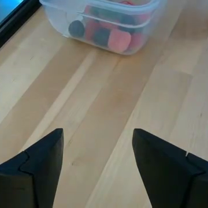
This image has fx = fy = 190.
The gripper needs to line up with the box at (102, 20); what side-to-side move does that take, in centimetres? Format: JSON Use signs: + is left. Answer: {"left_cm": -1.9}
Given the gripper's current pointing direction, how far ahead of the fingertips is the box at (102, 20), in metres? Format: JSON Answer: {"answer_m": 0.149}
